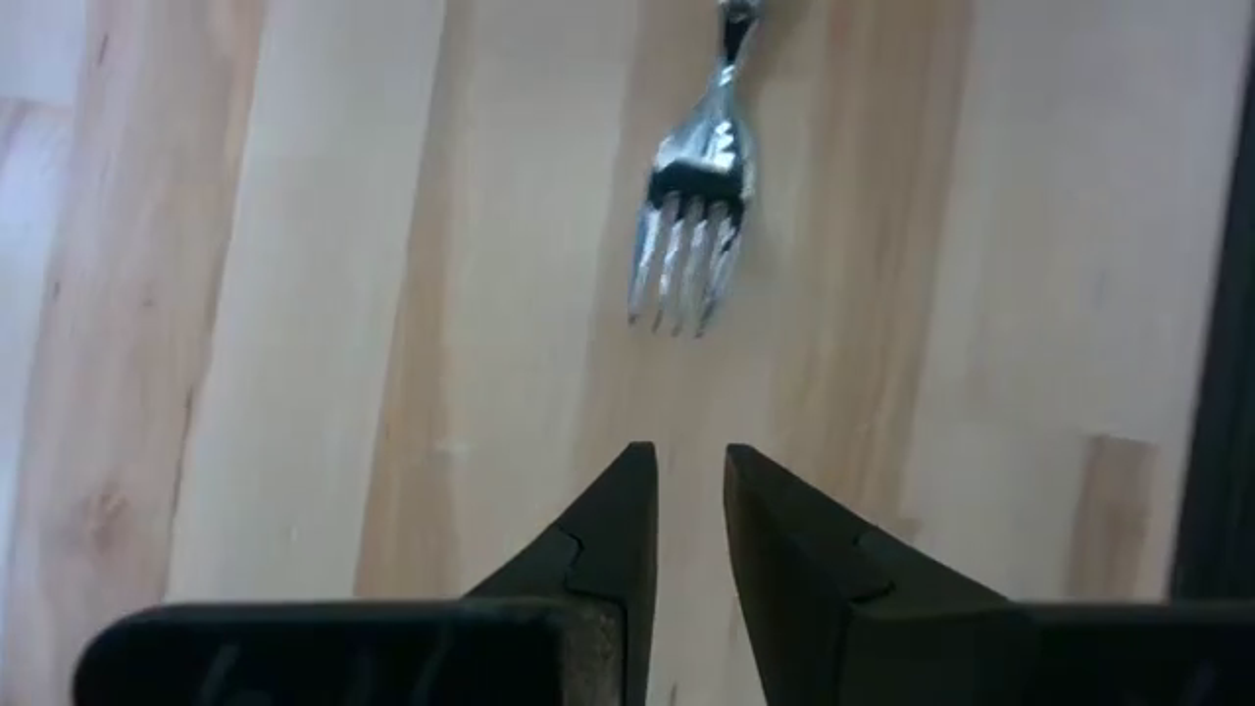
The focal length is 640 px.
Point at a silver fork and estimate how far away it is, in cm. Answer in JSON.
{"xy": [699, 193], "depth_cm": 14.9}
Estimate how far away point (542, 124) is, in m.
0.15
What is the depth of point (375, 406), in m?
0.15
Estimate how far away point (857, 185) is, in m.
0.15
